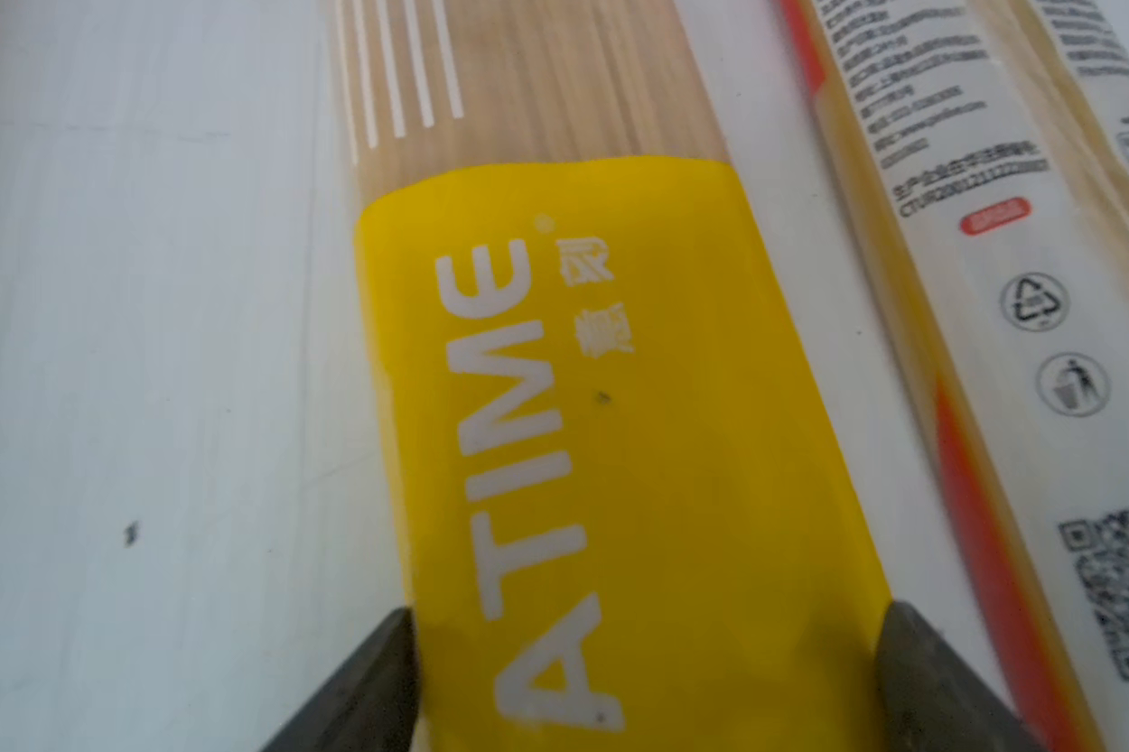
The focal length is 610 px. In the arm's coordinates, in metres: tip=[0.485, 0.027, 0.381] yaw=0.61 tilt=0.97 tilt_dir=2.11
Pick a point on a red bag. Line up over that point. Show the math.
Red bag: at (971, 128)
Spot straight below the gripper: (655, 639)
Error right in the image ≈ 0.067 m
Error up in the image ≈ 0.091 m
Image right, in the arm's axes = (cos(yaw), sin(yaw)) = (cos(0.61), sin(0.61)) = (0.820, 0.573)
Image up, in the arm's axes = (-sin(yaw), cos(yaw)) = (-0.573, 0.820)
Move = error right · image right + error up · image up = 0.067 · (0.820, 0.573) + 0.091 · (-0.573, 0.820) = (0.003, 0.113) m
New position = tip + move = (0.485, 0.027) + (0.003, 0.113) = (0.488, 0.140) m
Distance to move = √(0.003² + 0.113²) = 0.113 m
Lined up already (within 0.02 m)? 0.113 ≥ 0.02, so no
